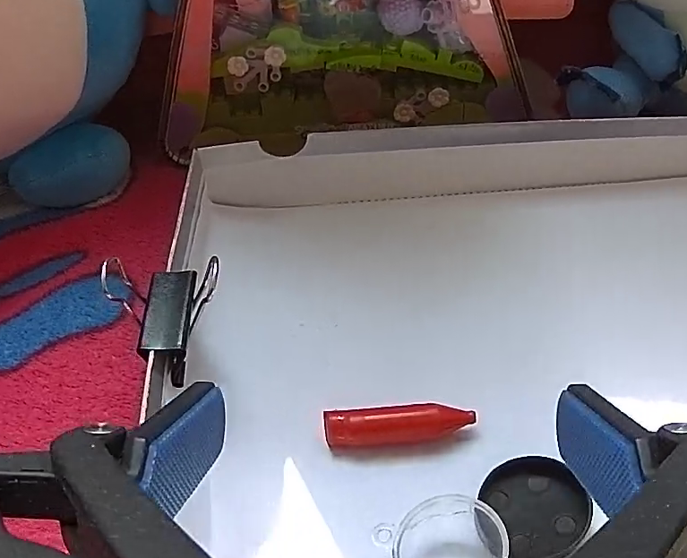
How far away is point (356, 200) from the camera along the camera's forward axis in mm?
284

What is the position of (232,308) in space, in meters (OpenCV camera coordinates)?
(-0.041, 0.011, 0.244)

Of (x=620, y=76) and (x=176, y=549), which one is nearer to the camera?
(x=176, y=549)

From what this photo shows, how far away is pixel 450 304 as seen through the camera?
0.24 m

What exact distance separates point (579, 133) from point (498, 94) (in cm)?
4.6

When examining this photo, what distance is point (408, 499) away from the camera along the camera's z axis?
19.0cm

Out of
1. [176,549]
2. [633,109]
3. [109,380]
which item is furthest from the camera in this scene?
[633,109]

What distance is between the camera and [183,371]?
210 mm

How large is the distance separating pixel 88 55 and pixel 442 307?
0.593 ft

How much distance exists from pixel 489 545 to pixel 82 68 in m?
0.24

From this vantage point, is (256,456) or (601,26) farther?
(601,26)

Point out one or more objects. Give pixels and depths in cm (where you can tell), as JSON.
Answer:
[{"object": "black round lid", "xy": [534, 514], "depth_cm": 17.7}, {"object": "clear round cap", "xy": [444, 536]}, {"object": "shallow white box", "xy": [489, 169], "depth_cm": 28.0}, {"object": "black binder clip", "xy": [171, 308], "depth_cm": 20.2}, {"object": "red blanket", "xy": [23, 295], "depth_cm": 25.7}]

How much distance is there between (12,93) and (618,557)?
272 millimetres

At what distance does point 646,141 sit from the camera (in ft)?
0.90

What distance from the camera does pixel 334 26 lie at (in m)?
0.29

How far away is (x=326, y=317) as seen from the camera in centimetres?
24.0

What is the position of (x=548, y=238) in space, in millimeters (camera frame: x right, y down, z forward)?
(83, -16, 264)

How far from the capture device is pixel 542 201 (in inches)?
11.00
